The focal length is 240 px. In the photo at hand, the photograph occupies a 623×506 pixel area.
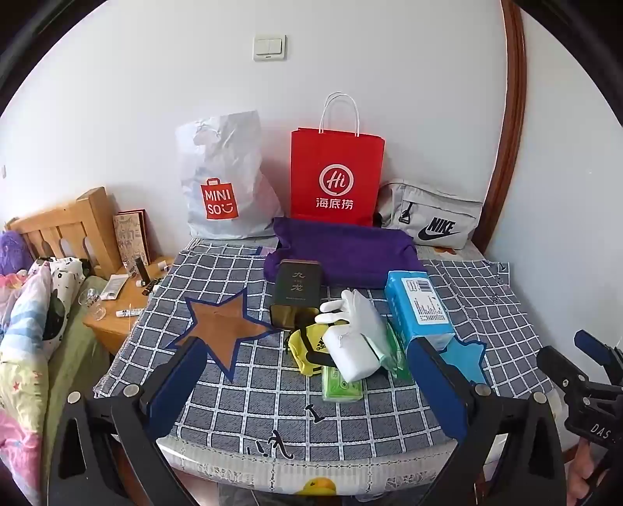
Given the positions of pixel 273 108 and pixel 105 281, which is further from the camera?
pixel 105 281

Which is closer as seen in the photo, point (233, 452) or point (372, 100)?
point (233, 452)

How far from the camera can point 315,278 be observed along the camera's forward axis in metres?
0.418

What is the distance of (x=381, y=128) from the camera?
579mm

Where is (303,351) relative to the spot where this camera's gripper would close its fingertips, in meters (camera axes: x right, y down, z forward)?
(-0.005, 0.086, 0.213)

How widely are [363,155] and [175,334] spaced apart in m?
0.560

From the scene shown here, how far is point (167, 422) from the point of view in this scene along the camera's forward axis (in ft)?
0.212

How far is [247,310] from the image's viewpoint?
0.426m

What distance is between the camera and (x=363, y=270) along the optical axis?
20.88 inches

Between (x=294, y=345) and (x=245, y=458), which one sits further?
(x=294, y=345)

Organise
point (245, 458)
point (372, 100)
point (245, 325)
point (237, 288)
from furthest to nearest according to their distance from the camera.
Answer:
point (372, 100), point (237, 288), point (245, 325), point (245, 458)

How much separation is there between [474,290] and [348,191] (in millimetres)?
416

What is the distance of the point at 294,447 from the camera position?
24.4 centimetres

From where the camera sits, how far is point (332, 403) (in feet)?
0.993

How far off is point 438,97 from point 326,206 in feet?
1.662

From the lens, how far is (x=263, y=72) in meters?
0.476

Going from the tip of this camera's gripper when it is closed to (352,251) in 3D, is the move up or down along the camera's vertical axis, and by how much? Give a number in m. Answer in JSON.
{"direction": "up", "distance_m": 0.083}

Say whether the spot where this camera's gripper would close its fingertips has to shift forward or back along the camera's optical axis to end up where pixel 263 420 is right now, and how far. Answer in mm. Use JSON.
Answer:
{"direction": "forward", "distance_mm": 143}

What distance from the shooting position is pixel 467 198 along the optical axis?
1.902 feet

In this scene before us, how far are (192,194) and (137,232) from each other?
402 mm

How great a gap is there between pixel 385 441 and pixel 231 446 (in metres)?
0.203

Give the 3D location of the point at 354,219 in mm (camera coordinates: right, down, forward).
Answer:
(129, -139, 631)

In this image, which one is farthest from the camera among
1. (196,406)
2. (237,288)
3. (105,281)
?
(105,281)

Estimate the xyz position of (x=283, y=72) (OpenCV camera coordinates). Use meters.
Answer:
(-0.064, -0.534, 0.480)

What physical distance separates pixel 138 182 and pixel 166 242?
0.865ft

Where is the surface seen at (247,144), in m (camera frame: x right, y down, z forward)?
(-0.128, -0.267, 0.447)

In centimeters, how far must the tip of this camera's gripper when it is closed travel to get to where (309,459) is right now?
22.4
